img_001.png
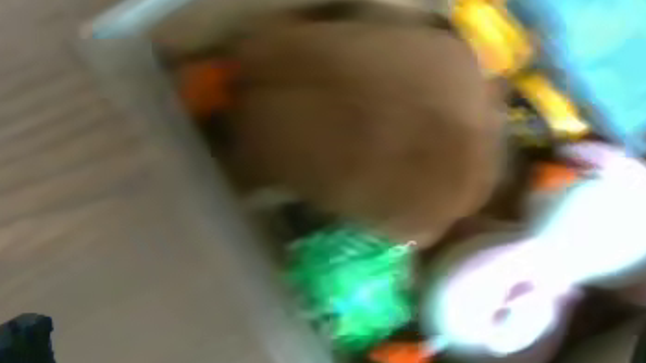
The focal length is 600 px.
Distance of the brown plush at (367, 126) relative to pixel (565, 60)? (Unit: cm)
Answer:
~7.8 cm
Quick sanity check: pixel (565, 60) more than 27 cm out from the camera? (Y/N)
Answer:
N
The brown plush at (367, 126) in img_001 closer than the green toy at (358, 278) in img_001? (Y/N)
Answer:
Y
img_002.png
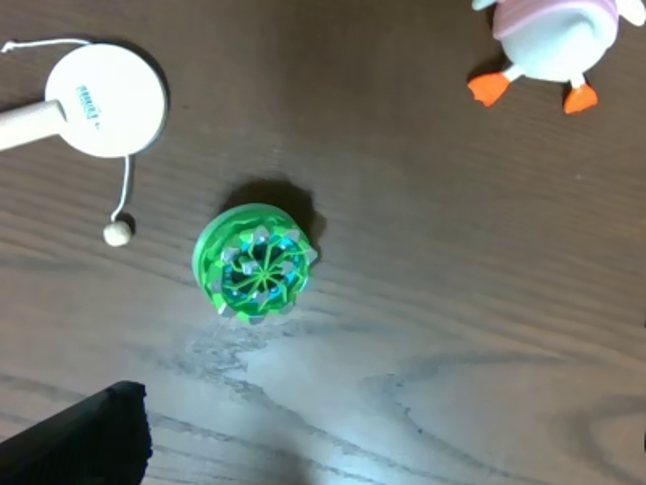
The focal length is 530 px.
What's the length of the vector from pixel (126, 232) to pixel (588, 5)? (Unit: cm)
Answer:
~23.0 cm
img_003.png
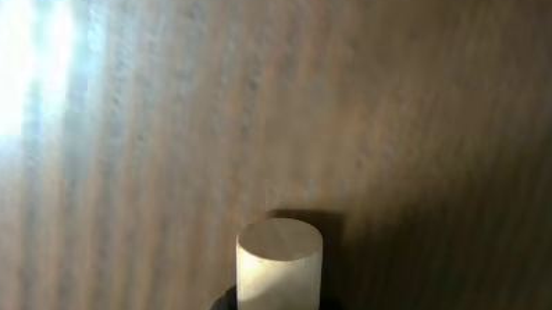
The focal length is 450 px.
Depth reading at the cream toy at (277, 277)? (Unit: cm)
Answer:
~7.8 cm
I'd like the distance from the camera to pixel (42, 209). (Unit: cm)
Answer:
~8.9 cm
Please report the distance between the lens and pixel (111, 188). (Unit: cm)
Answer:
~8.8 cm
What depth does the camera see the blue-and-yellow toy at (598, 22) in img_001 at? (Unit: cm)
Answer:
~20.7 cm
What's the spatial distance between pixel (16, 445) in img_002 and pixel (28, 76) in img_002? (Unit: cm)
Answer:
~22.7 cm
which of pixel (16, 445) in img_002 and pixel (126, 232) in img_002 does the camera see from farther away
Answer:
pixel (126, 232) in img_002
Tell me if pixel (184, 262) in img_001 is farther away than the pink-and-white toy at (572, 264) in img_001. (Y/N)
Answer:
Y
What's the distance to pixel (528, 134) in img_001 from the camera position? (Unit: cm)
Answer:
~25.4 cm
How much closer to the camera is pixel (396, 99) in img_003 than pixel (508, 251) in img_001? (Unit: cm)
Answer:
12.9 cm
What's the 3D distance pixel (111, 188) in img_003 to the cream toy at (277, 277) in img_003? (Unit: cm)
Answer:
~3.7 cm
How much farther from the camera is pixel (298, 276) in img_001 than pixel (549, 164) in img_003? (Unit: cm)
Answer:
15.1 cm
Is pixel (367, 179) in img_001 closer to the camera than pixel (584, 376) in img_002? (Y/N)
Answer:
Y
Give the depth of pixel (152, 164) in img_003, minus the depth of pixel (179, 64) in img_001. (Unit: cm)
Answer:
-14.3 cm
